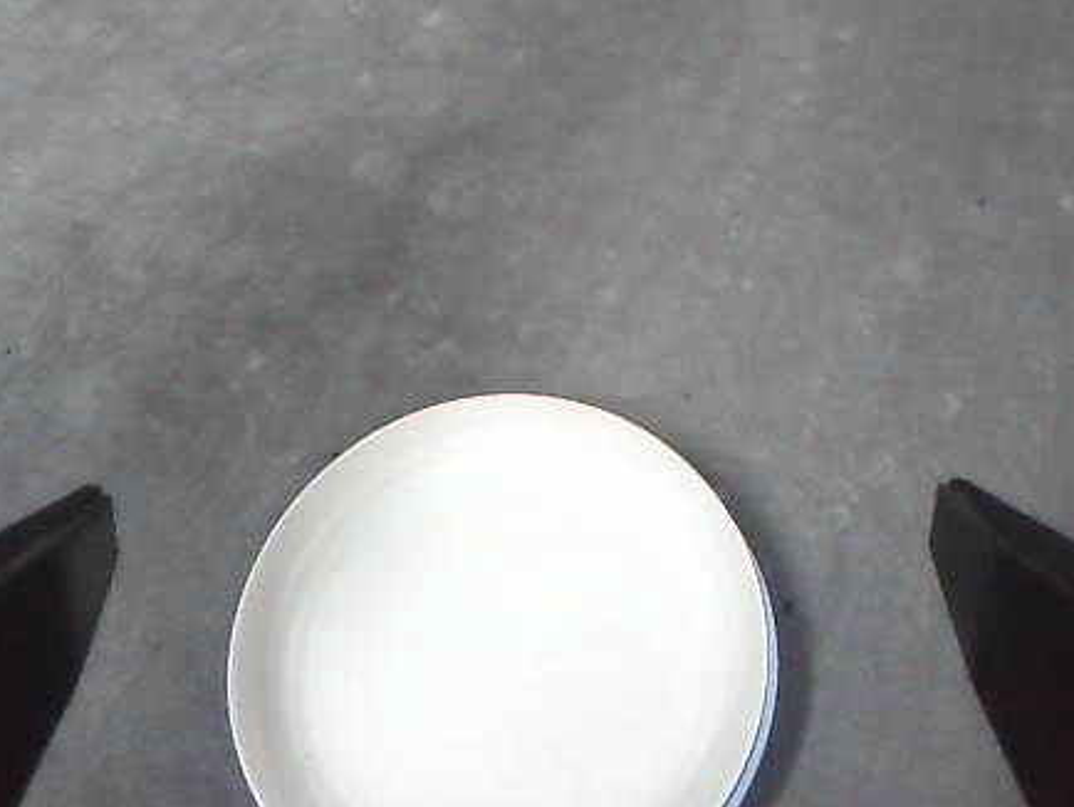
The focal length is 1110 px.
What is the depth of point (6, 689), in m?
0.101
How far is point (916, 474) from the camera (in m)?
0.465
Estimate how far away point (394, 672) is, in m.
0.440
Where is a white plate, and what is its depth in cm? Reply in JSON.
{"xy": [506, 644], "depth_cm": 44.1}
